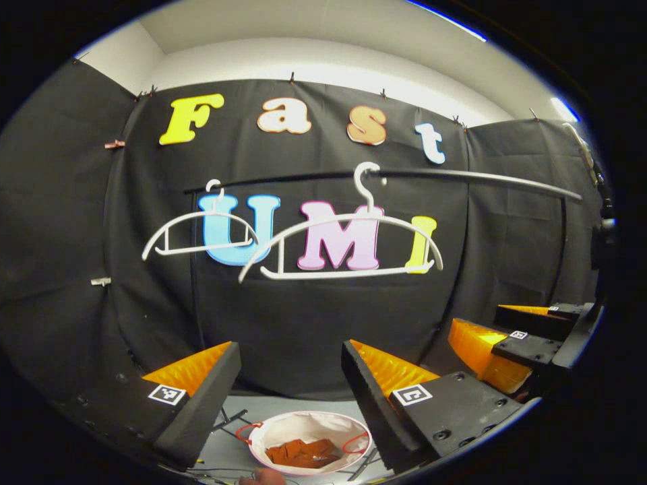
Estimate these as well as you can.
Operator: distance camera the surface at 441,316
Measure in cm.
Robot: 107.7 centimeters
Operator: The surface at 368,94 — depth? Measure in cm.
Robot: 89.7 centimeters
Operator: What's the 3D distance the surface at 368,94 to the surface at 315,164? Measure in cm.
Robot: 61.6 centimeters
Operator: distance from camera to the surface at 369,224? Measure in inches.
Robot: 36.1 inches
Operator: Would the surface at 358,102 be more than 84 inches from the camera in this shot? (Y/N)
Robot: N
